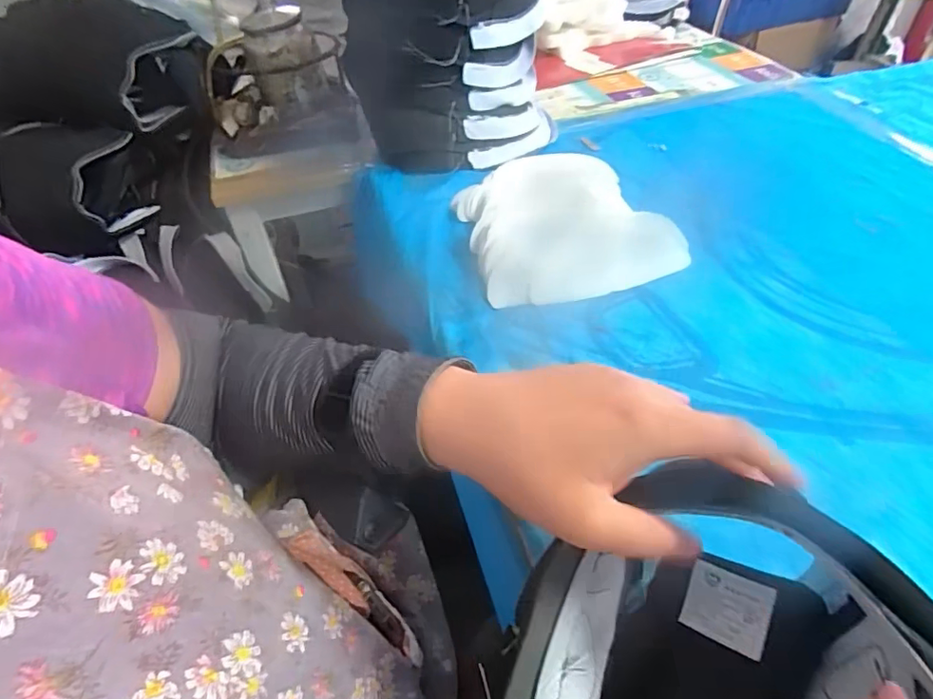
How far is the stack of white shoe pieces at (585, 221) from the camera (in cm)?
62.5
